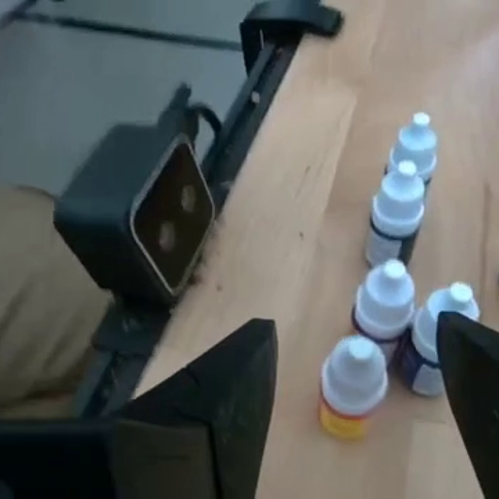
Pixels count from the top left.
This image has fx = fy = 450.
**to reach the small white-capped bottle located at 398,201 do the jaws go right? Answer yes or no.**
Yes

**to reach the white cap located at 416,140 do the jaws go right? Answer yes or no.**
Yes

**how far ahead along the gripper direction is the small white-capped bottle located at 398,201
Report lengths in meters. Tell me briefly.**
Roughly 0.049 m.

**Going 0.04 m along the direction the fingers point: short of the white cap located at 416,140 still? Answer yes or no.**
Yes

